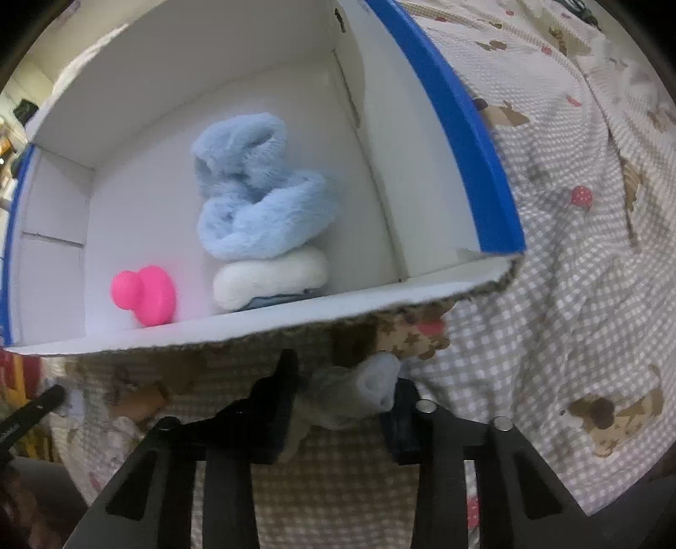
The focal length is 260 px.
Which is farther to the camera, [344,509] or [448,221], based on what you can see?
[344,509]

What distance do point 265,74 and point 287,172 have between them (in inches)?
5.59

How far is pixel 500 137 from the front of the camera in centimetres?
14.6

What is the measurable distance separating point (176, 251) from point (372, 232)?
14.1 cm

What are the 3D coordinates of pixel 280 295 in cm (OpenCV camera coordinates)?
(-2.8, 0.1, 12.7)

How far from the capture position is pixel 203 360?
0.148m

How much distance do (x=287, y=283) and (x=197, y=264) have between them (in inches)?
3.29

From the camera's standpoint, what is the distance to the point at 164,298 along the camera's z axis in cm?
15.3

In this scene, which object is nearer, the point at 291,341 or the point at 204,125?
the point at 291,341

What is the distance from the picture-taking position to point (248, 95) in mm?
165

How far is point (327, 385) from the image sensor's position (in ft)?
0.318

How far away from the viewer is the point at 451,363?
10.7 centimetres

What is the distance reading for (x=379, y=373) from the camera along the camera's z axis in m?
0.087

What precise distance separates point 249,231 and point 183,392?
0.115 meters

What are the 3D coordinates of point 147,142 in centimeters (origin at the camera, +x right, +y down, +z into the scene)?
(-19.4, -15.4, 18.1)

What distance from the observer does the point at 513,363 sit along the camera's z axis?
98 millimetres

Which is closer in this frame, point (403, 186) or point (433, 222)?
point (433, 222)

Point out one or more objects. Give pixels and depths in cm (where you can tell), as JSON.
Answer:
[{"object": "white squishy", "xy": [270, 275], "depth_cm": 12.1}, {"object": "cardboard box", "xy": [253, 325]}]
